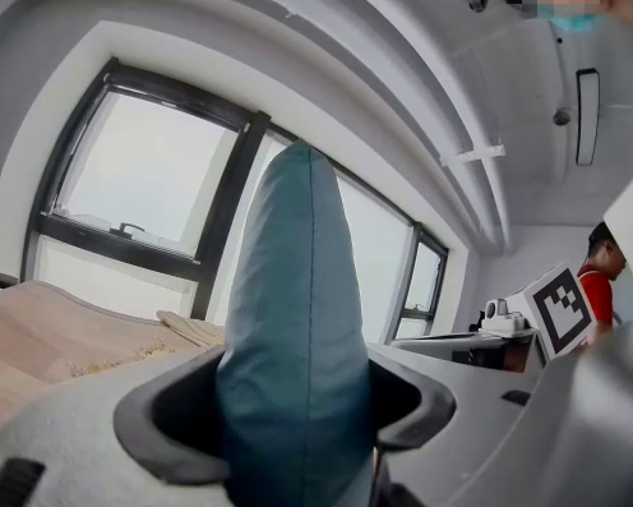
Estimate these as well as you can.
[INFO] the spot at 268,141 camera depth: 103 centimeters
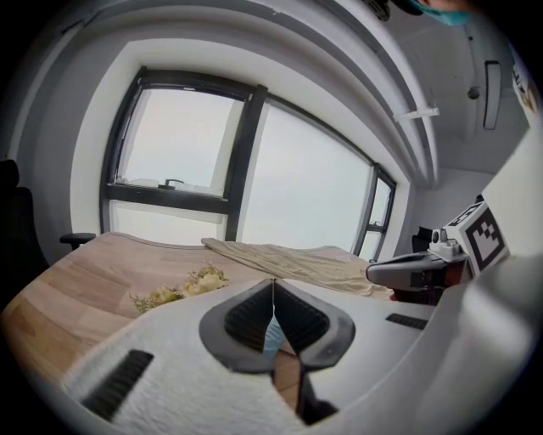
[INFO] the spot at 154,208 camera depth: 67 centimeters
